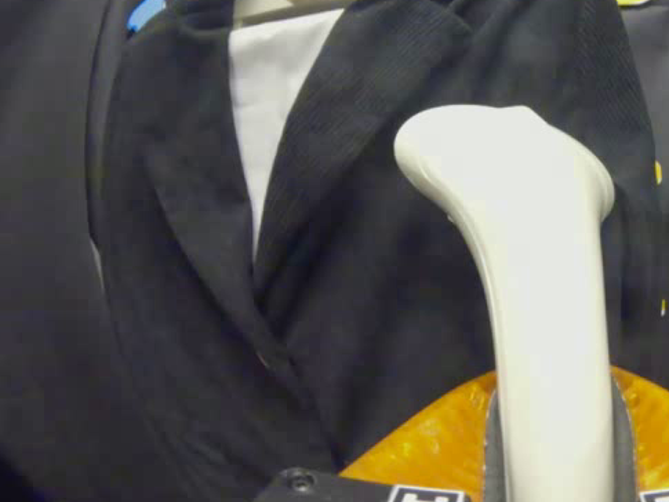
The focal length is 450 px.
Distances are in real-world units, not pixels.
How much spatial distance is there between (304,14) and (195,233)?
6.79 inches

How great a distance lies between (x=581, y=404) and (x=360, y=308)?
157mm

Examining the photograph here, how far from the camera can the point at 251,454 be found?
0.965ft

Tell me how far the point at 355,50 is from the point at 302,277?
0.471ft

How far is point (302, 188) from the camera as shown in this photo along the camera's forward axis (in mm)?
238

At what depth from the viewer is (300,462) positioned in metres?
0.276

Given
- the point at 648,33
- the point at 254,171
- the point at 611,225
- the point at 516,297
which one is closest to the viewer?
the point at 516,297

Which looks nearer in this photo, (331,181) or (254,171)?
(331,181)

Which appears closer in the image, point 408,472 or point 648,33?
point 408,472

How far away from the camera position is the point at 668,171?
0.540m

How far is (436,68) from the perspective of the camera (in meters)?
0.220

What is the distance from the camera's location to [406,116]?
0.739 ft

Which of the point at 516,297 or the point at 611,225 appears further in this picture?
the point at 611,225

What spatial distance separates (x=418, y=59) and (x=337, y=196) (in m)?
0.092

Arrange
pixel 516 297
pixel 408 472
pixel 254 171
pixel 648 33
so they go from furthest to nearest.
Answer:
1. pixel 648 33
2. pixel 254 171
3. pixel 516 297
4. pixel 408 472

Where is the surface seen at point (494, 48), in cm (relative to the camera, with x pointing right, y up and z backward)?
(7.9, 12.8, -21.5)

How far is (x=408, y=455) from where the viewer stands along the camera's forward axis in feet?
0.321

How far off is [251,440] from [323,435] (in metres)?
0.064

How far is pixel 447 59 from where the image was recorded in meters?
0.219

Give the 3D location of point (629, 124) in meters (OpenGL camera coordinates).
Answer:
(0.154, 0.079, -0.195)

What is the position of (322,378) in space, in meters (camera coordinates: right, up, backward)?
(-0.013, -0.083, -0.259)

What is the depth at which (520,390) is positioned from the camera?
0.351ft

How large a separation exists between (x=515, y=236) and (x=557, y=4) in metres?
0.198
